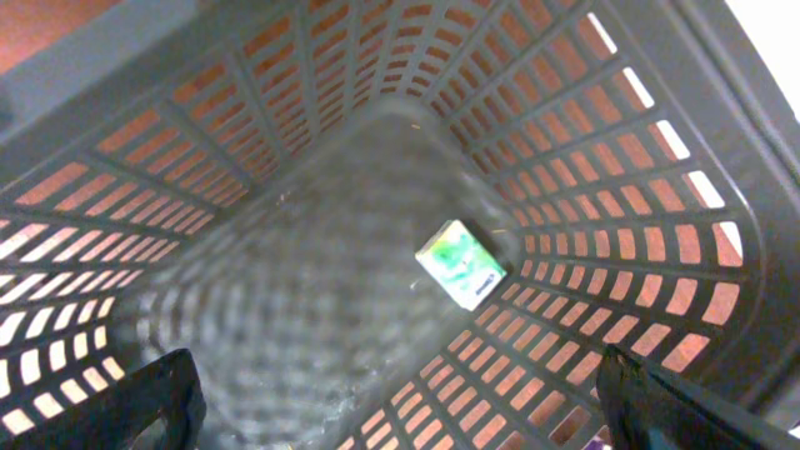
- At what distance from the camera does the green packet appear?
[A] 359.8 centimeters [B] 37.9 centimeters [C] 169.9 centimeters [D] 80.2 centimeters
- [B]
- width of the green packet?
[A] 10.9 centimeters [B] 7.4 centimeters [C] 23.7 centimeters [D] 16.1 centimeters
- [B]
